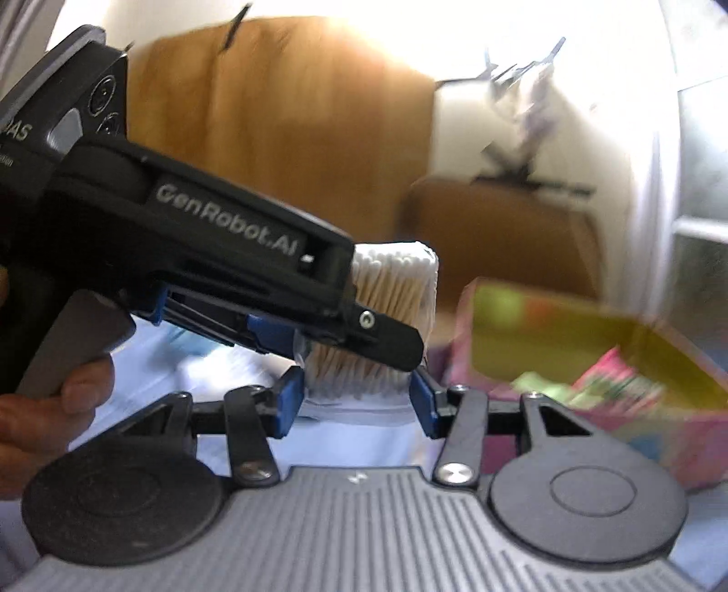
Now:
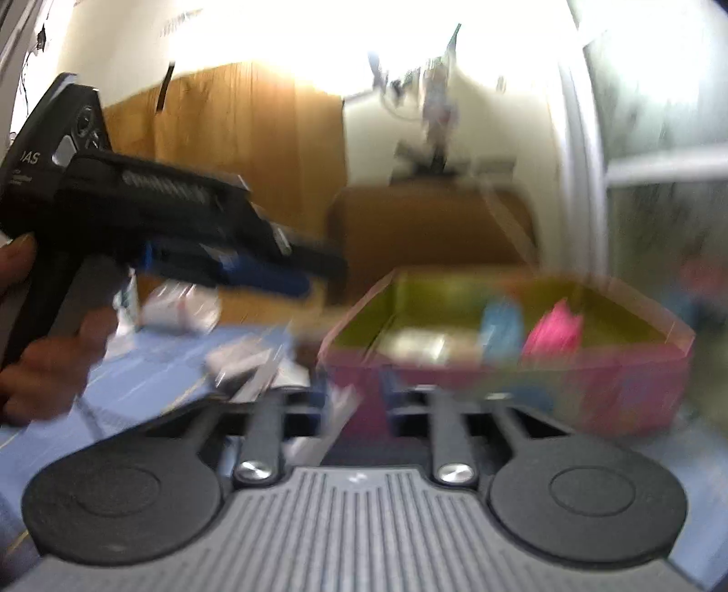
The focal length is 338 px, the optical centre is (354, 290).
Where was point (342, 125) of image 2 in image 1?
[432, 107]
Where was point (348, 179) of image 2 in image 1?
[430, 167]
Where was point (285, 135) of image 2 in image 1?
[370, 106]
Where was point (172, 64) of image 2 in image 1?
[248, 5]
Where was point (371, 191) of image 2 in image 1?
[454, 185]
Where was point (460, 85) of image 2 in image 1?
[556, 101]
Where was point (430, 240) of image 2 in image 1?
[506, 250]
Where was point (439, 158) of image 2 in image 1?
[525, 167]
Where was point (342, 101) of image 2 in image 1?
[436, 83]
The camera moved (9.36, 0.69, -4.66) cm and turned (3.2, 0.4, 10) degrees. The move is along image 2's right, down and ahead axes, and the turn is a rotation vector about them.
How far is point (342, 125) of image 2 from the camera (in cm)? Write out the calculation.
Match in image 1: (432, 107)
Lens distortion: too large to triangulate
Depth by eye: about 53.5 cm
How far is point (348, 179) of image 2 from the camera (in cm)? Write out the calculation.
Match in image 1: (430, 167)
Lens distortion: too large to triangulate
Depth by eye: about 56.0 cm
